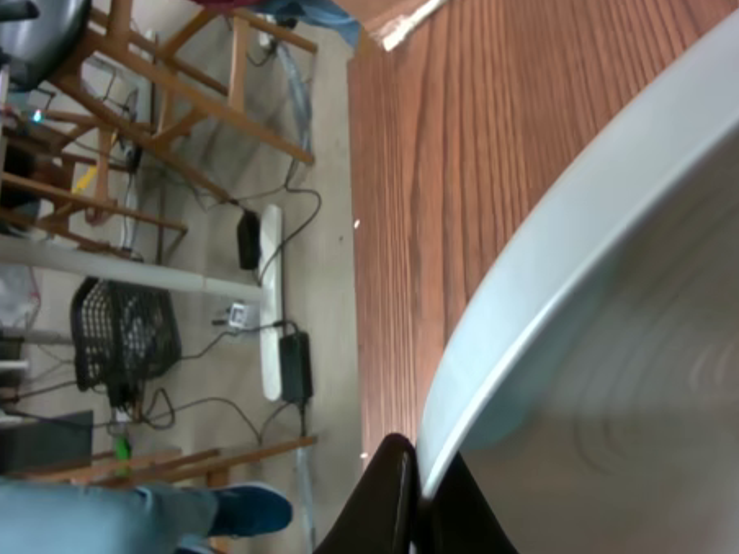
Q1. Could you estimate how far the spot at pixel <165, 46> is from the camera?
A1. Close to 6.7ft.

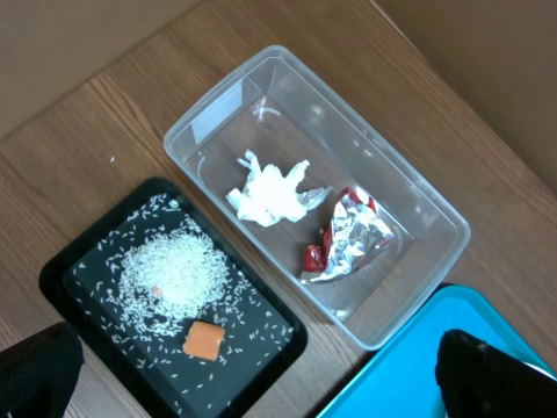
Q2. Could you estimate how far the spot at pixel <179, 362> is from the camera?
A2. Close to 1.4ft.

